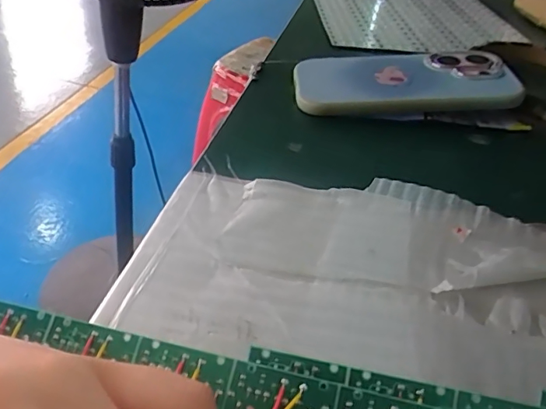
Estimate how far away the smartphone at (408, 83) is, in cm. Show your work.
Edges: (295, 92), (522, 83)
Real size across the line of sight ≈ 17.7 cm
Size in pixels = √((522 − 295)² + (92 − 83)²) = 227 px
Focal length ≈ 510 px
Depth = focal length × real size ÷ size in pixels = 510 × 17.7 ÷ 227 = 39.8 cm
